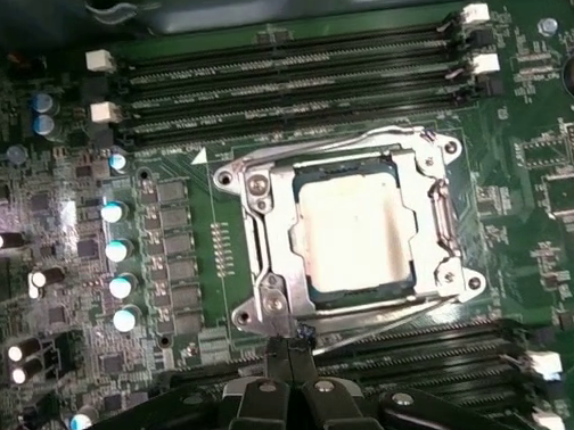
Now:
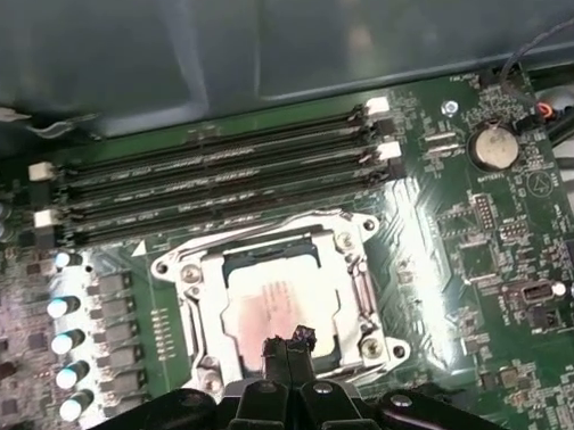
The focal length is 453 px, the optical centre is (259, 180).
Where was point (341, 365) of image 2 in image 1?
[414, 292]
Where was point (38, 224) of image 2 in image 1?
[95, 118]
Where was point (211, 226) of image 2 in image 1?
[279, 137]
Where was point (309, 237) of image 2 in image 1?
[388, 155]
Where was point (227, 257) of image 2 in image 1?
[297, 171]
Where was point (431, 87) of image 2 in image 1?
[528, 2]
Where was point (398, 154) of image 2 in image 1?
[496, 68]
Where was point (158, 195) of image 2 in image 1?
[224, 98]
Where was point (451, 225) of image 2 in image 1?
[538, 155]
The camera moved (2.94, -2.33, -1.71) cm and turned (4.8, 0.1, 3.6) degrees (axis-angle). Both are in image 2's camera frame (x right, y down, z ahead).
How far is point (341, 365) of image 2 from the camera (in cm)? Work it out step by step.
Match in image 1: (414, 292)
Lens distortion: small
With the camera's turn undone = (414, 292) rotated by (-4.8, -0.1, -3.6) degrees = (425, 323)
Shift in x = 425 − 341 = 84 px
Pixels from centre = 425 − 259 = 166 px
Depth = (focal length × move right − pixels from centre × move ahead) / shift = (453 × 2.94 − 166 × (-1.71)) / 84 = (1331.82 − (-283.86)) / 84 = 1615.68 / 84 = 19.2 cm
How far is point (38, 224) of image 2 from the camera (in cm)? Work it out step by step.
Match in image 1: (95, 118)
Lens distortion: small
With the camera's turn undone = (95, 118) rotated by (-4.8, -0.1, -3.6) degrees = (93, 167)
Shift in y = 167 − 224 = -57 px
Pixels from centre = 167 − 180 = -13 px
Depth = (focal length × move down − pixels from centre × move ahead) / shift = (453 × (-2.33) − (-13) × (-1.71)) / (-57) = (-1055.49 − 22.23) / (-57) = -1077.72 / (-57) = 18.9 cm
